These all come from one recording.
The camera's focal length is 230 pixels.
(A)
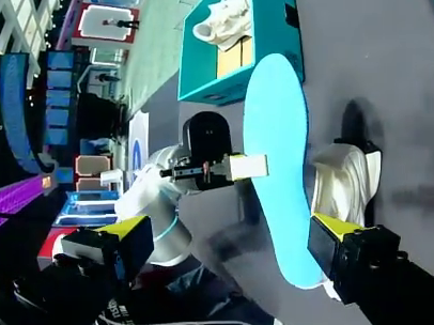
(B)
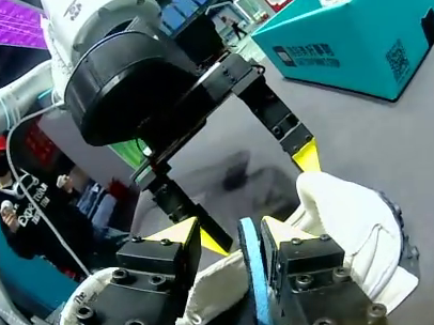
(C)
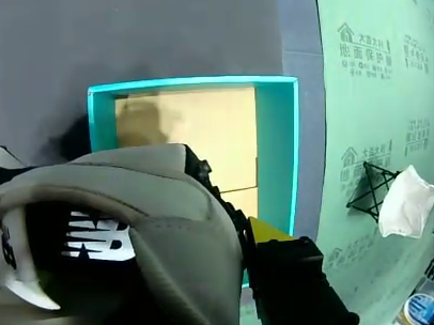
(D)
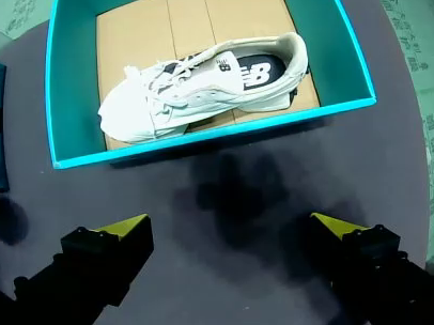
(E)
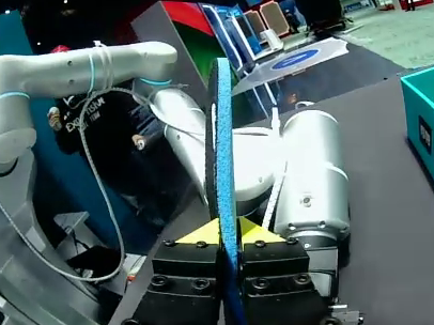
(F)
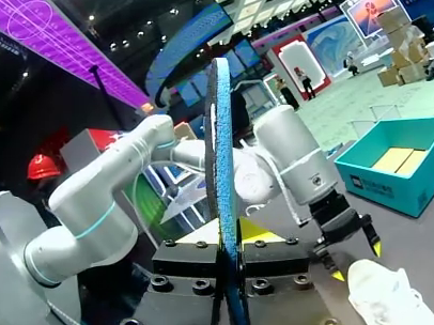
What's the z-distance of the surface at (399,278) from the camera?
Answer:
That's 27.0 cm.
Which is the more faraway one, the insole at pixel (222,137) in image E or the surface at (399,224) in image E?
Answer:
I think the surface at (399,224) in image E.
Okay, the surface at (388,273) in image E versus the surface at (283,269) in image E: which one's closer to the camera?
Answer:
The surface at (283,269) in image E, it seems.
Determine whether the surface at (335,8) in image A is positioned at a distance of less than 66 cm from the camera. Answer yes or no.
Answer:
yes
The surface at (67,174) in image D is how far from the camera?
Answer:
It's roughly 35.1 cm from the lens.
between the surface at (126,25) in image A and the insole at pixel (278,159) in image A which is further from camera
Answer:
My answer is the surface at (126,25) in image A.
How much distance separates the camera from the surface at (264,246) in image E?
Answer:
It's 9.0 cm away.
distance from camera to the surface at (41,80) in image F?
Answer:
Estimated at 585.5 cm.
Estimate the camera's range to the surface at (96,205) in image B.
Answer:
Roughly 441.9 cm.
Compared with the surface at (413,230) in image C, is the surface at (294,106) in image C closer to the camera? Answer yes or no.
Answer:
yes
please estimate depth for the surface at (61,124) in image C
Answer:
Depth: 36.2 cm.
